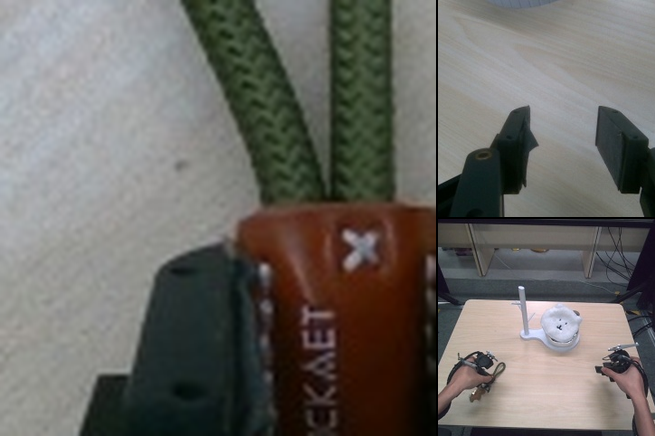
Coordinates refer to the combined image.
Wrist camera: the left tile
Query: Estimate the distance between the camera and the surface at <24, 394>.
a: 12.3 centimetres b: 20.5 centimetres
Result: a
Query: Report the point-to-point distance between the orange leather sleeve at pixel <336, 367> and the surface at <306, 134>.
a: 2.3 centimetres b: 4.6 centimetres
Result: a
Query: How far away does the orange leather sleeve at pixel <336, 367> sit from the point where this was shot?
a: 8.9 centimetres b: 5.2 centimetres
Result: a
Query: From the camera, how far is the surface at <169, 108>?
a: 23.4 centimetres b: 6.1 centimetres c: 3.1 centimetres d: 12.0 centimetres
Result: d
